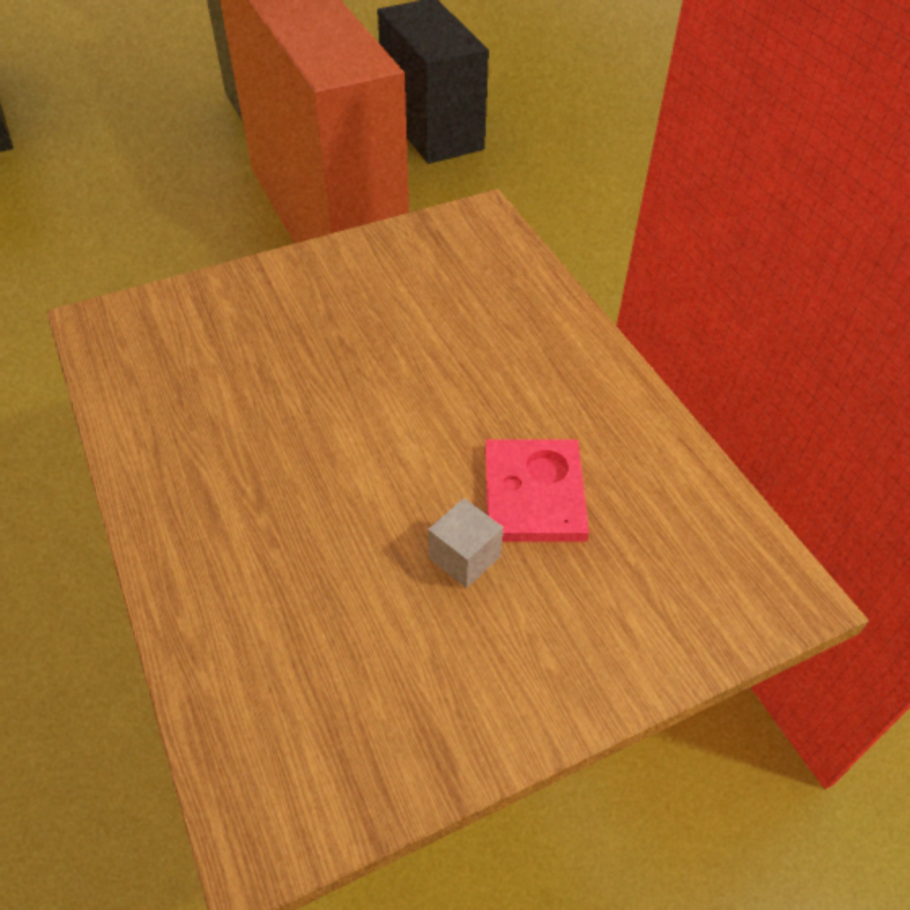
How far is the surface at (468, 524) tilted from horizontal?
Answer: About 0°
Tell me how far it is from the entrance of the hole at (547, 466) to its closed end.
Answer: About 0.6 inches
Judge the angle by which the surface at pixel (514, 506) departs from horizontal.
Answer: About 0°
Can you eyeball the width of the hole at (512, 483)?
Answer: About 0.8 inches
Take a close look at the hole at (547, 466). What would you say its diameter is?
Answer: About 1.8 inches
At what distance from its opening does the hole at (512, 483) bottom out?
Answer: About 0.3 inches
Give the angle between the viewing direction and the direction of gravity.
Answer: About 39°
